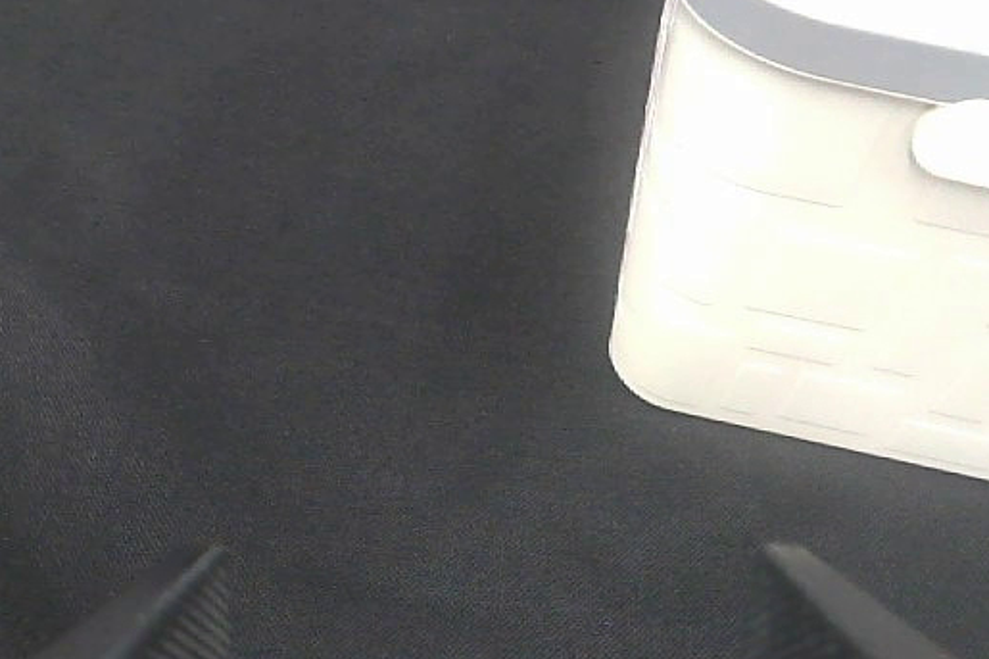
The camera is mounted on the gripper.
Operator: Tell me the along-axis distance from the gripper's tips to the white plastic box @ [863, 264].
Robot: 22.7 centimetres
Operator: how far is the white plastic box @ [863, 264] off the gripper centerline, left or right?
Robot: 13.6 centimetres to the right
